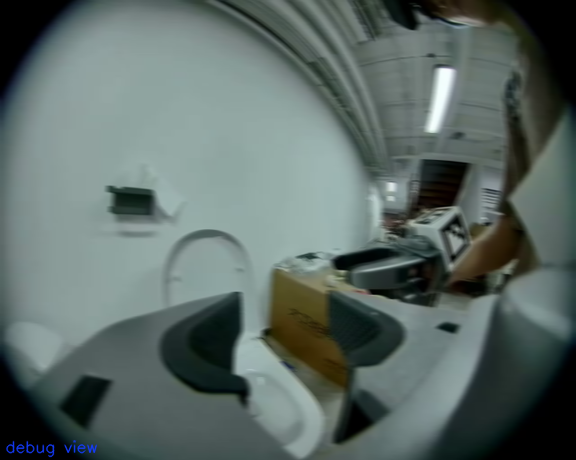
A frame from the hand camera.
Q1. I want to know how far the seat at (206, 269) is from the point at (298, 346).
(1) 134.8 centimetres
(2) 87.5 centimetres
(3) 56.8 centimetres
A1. 2

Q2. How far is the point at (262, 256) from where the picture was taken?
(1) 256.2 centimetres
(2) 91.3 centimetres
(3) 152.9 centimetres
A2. 2

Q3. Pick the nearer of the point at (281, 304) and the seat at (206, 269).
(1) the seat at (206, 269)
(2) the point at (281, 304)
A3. 1

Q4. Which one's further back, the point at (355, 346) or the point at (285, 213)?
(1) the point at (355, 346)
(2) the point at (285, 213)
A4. 2

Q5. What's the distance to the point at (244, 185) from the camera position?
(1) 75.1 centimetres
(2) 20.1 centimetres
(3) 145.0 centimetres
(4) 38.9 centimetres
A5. 1

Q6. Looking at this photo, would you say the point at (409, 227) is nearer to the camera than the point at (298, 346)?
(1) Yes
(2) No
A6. 1

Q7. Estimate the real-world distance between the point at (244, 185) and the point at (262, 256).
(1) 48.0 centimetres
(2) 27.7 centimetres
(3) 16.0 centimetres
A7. 1

